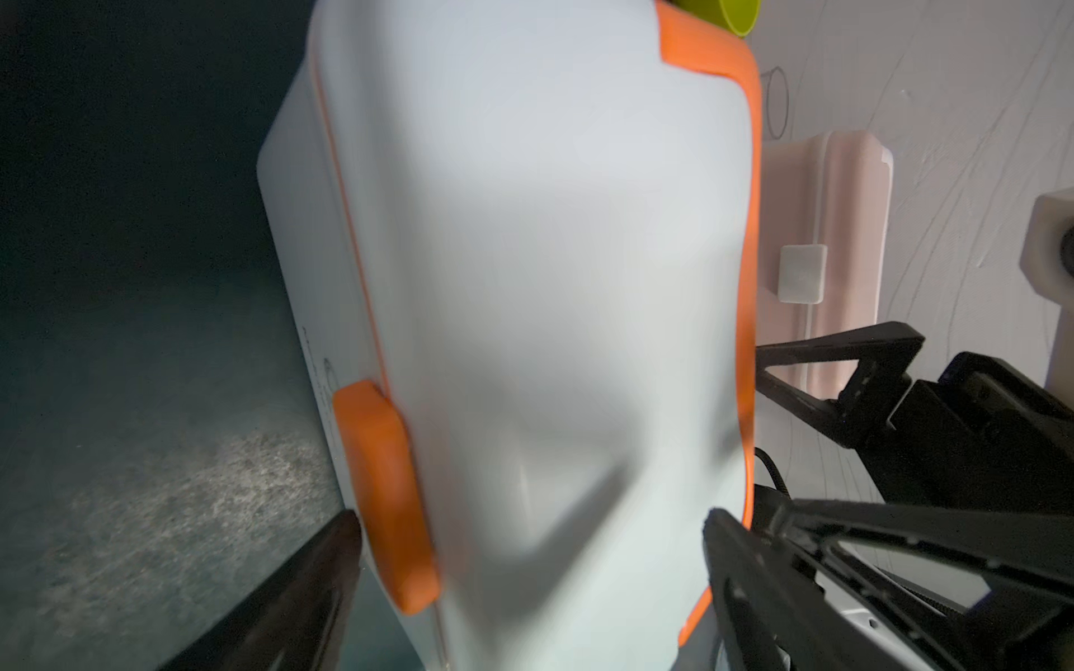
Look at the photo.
[INFO] real length of the orange insert at <367, 417>: 5.3 centimetres
[INFO] viewer distance to the orange insert at <367, 417>: 8.1 centimetres
